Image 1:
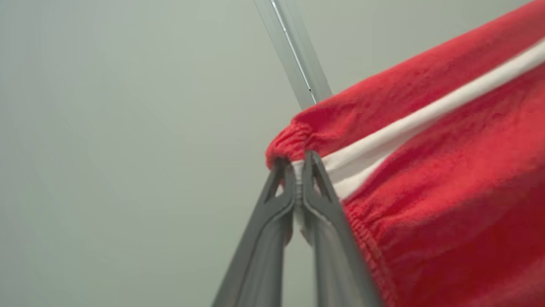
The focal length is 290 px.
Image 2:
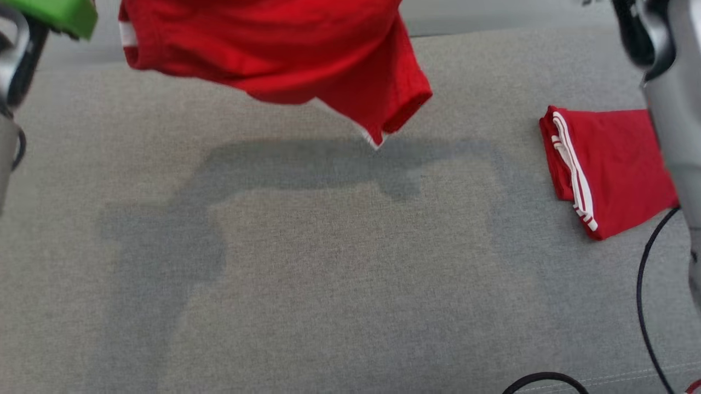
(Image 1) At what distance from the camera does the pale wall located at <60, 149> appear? Its depth is about 45.9 centimetres.
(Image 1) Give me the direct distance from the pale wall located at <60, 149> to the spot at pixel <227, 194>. Straight line: 27.3 centimetres.
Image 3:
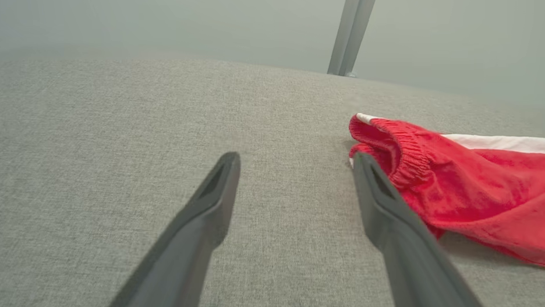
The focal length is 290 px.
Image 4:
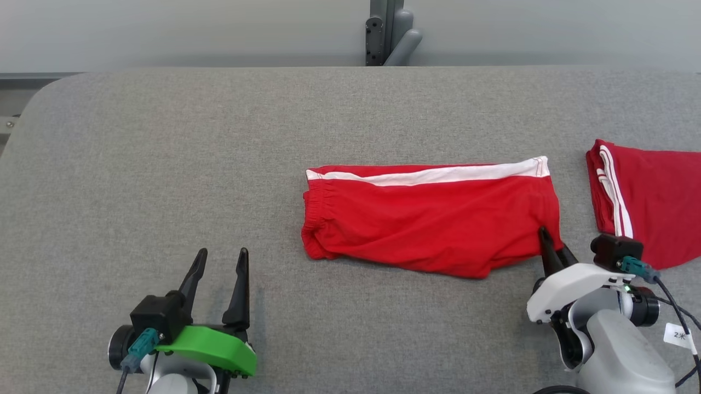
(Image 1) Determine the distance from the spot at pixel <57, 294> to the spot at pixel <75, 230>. That's roughly 10.5 centimetres.
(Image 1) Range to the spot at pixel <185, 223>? The camera is 49.3 centimetres from the spot at pixel <185, 223>.
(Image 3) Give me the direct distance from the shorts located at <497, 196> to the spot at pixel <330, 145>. 13.2 centimetres or so.
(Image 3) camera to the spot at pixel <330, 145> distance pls About 26.1 centimetres from the camera.
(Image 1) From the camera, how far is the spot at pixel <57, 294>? Approximately 45.6 centimetres.
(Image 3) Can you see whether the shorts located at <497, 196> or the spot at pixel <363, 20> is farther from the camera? It's the spot at pixel <363, 20>.
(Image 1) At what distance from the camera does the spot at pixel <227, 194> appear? It's about 50.6 centimetres away.
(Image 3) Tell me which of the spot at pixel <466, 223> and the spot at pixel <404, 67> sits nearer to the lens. The spot at pixel <466, 223> is closest.
